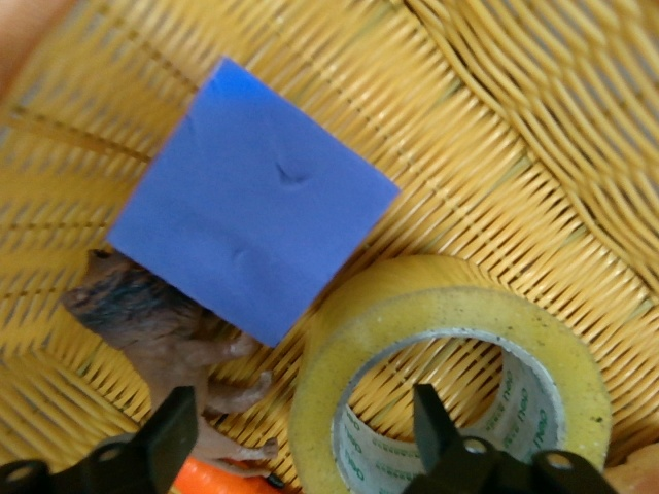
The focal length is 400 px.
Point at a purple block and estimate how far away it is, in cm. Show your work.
Pixel: (252, 200)
Edge pixels: (163, 146), (336, 272)
Span in the image = √((336 − 163)² + (272 − 146)²) = 214 px
Physical span ≈ 5.5 cm
Distance from the camera = focal length × physical span / span in the image = 400 × 5.5 / 214 = 10.3 cm
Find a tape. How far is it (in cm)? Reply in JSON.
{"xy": [454, 319], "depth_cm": 12.3}
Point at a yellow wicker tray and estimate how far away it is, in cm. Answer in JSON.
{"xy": [536, 125], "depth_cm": 14.1}
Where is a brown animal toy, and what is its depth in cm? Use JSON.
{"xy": [166, 319], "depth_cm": 15.3}
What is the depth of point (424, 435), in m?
0.131
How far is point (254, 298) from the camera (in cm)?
10.9
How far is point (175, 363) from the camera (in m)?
0.159
